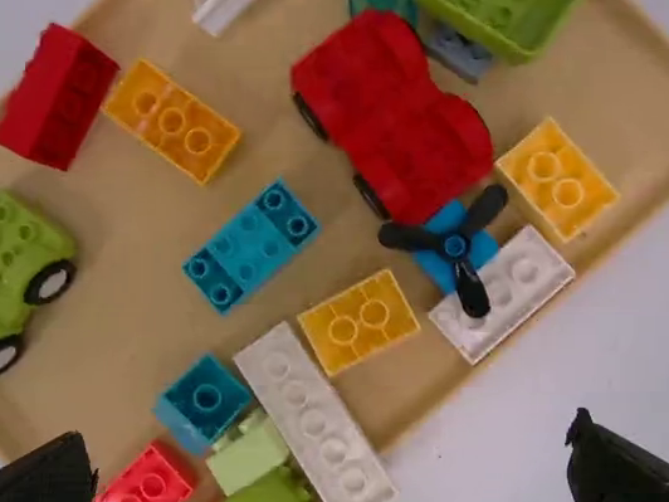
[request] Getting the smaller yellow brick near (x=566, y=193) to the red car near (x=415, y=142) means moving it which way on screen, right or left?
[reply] left
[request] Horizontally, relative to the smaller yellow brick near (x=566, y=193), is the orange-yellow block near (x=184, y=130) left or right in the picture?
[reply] left
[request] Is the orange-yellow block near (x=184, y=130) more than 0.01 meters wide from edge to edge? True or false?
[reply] True.
